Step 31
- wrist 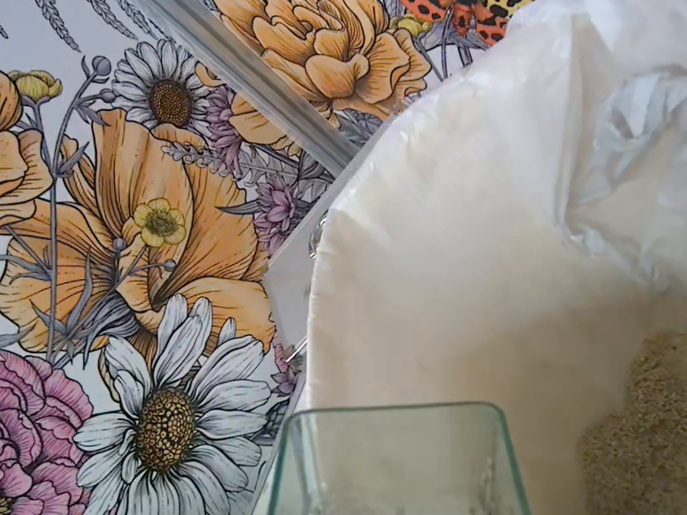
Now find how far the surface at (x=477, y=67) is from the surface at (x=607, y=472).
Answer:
10.3 in.
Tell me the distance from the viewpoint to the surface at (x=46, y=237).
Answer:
24.8 in.
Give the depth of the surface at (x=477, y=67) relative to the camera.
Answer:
10.9 in.
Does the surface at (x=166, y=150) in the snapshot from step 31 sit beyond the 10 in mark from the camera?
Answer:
Yes.
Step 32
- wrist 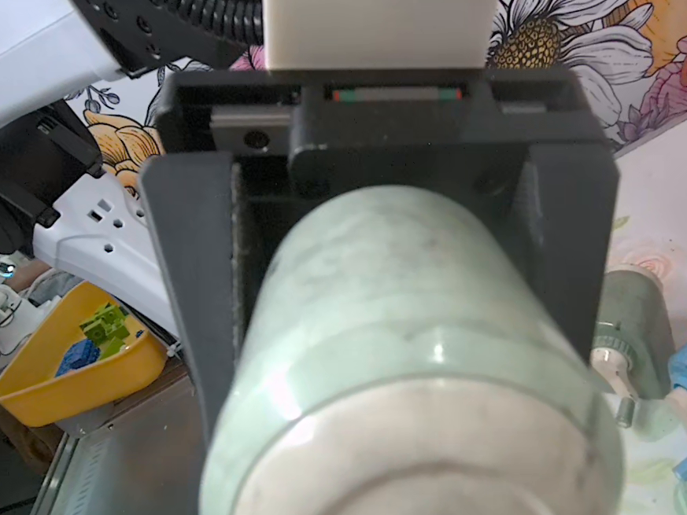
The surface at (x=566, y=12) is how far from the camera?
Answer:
23.6 in.
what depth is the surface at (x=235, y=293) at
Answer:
4.0 in.
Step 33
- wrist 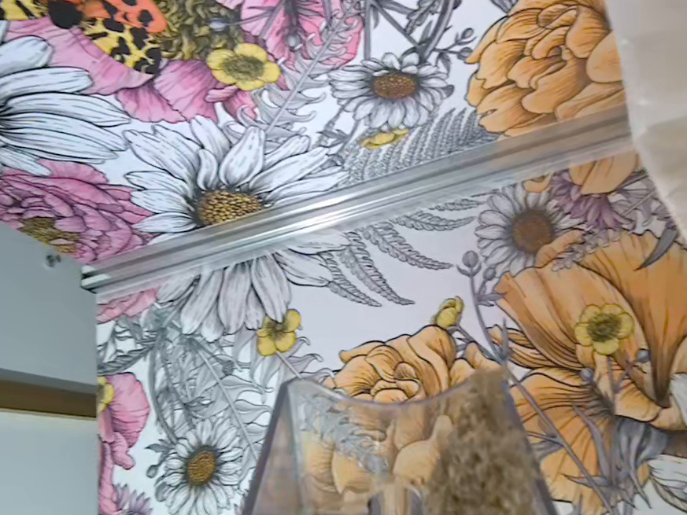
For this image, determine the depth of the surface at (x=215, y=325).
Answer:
29.9 in.
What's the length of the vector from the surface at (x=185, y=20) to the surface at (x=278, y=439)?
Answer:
17.3 in.
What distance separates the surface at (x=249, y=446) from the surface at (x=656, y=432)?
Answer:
19.2 in.
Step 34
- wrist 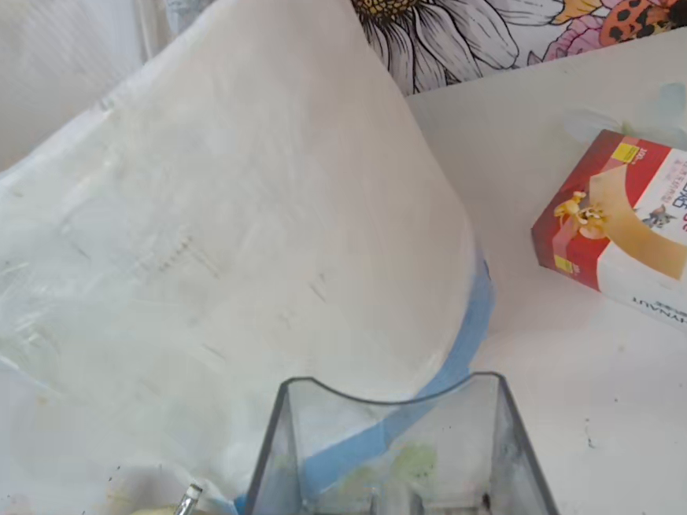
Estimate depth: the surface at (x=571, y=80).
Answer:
20.0 in.
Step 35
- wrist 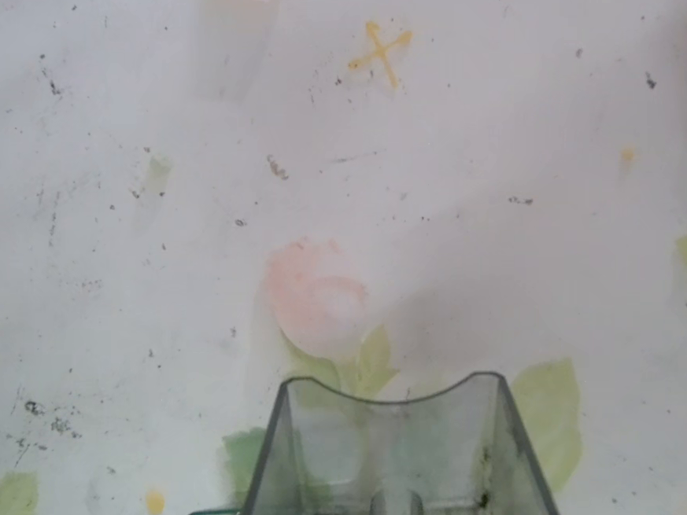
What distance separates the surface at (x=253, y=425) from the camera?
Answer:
7.4 in.
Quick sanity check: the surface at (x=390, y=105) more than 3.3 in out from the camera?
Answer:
Yes.
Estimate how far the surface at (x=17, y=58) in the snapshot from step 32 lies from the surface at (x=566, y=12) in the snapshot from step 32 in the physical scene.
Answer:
21.8 in.
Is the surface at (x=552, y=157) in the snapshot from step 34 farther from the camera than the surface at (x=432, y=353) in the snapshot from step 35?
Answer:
Yes.
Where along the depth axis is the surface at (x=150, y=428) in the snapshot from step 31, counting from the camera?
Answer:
27.5 in.
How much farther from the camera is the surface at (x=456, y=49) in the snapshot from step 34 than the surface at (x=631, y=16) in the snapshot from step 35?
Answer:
14.9 in.
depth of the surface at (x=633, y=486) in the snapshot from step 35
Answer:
6.2 in.
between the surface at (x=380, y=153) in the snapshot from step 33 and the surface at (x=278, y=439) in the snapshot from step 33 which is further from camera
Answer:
The surface at (x=380, y=153) in the snapshot from step 33.
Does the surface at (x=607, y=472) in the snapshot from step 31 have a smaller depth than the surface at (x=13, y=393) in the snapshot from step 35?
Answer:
No.
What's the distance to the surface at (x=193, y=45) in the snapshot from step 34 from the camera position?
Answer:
7.1 in.
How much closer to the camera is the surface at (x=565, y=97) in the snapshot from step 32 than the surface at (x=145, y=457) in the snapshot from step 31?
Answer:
22.7 in.
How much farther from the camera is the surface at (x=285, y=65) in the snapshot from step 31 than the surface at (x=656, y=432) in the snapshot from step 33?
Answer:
8.3 in.
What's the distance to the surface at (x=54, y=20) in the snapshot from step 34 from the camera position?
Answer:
14.4 in.
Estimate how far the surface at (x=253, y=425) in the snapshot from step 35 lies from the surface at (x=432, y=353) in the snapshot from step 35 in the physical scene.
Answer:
2.7 in.
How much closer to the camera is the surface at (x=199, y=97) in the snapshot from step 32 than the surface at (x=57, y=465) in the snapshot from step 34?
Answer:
16.8 in.
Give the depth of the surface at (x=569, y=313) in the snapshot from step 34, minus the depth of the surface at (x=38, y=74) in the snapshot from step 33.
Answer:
-4.9 in.
